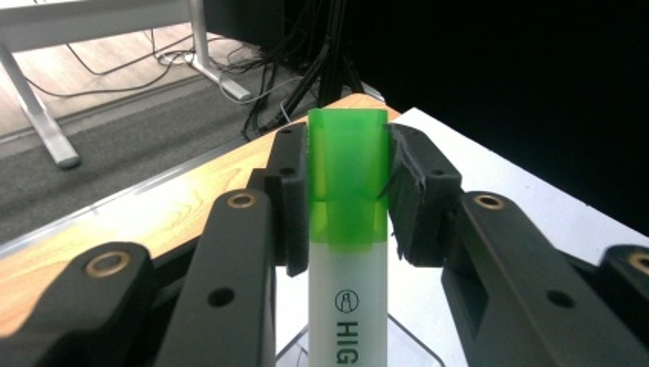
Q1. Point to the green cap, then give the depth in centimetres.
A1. (346, 178), 10.4 centimeters

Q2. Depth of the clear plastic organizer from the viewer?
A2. I can't see the clear plastic organizer here.

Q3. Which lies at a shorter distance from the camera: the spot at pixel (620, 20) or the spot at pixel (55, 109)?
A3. the spot at pixel (620, 20)

